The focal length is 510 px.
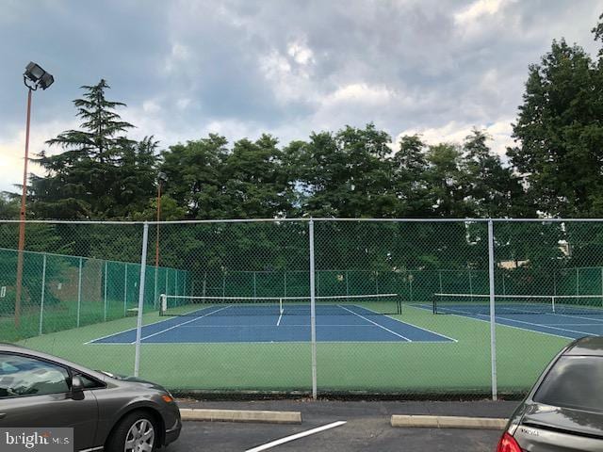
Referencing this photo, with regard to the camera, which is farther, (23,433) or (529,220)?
(529,220)

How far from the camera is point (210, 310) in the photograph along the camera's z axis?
1867 centimetres

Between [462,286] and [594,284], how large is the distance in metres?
5.81

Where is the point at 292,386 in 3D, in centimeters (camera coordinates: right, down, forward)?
(-15, 269, 846)

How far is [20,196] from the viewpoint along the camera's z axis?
144ft

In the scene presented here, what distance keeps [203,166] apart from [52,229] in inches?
861

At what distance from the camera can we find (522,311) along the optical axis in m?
25.2

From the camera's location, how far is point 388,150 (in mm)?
50594

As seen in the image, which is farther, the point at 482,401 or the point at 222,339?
the point at 222,339

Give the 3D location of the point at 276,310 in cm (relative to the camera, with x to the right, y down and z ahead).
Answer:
(-104, 353, 2112)

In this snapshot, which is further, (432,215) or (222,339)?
(432,215)

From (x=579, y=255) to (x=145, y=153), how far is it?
144ft

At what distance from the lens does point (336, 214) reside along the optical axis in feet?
150

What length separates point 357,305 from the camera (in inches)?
1125

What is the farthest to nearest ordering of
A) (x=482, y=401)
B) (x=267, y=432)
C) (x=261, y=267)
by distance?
(x=261, y=267) → (x=482, y=401) → (x=267, y=432)

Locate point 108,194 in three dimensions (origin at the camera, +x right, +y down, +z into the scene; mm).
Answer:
(-17985, -2946, 47156)

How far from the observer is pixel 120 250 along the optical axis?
811 inches

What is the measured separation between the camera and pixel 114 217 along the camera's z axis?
44.3 metres

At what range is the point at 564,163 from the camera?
4291cm

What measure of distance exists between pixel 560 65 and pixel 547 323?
110 ft

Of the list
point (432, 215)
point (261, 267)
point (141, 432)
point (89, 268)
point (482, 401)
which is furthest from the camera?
point (432, 215)

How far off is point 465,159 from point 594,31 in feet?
51.1

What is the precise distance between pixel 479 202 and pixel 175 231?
41.9 m
